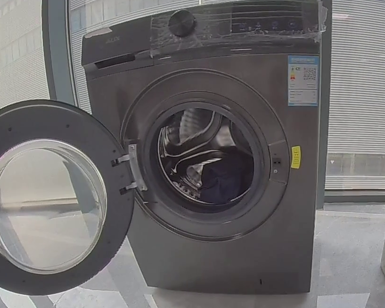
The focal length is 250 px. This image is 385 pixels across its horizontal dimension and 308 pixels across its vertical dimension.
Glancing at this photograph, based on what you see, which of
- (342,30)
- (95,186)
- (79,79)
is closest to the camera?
(95,186)

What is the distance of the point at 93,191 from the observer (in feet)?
2.009

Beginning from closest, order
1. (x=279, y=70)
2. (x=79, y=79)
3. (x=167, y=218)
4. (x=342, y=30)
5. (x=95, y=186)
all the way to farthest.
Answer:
(x=279, y=70)
(x=95, y=186)
(x=167, y=218)
(x=342, y=30)
(x=79, y=79)

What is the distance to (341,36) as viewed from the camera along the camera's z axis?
1015 millimetres

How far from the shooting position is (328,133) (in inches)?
42.49

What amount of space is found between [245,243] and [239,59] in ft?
1.571

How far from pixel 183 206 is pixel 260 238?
0.239m

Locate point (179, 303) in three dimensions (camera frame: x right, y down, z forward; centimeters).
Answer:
(-7.3, 49.5, 75.7)

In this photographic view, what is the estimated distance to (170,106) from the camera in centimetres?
62.5

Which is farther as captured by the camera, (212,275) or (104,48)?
(212,275)

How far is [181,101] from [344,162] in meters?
1.037

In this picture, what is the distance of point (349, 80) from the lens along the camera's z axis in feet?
3.482

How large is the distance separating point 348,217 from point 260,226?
0.744 m

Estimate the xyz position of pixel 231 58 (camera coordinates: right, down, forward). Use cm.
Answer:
(7.6, -21.1, 53.8)

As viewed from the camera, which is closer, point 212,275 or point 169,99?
point 169,99

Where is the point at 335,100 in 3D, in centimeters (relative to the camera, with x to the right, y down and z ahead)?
(69.2, -30.4, 111.2)

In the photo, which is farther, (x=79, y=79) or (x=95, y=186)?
(x=79, y=79)

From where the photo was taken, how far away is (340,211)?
112.0 centimetres

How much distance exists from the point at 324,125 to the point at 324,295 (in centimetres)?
79.0

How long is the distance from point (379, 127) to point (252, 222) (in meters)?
0.998

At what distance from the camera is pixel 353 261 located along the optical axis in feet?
2.402

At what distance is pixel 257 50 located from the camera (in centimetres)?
51.5

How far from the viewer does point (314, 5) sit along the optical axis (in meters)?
0.452
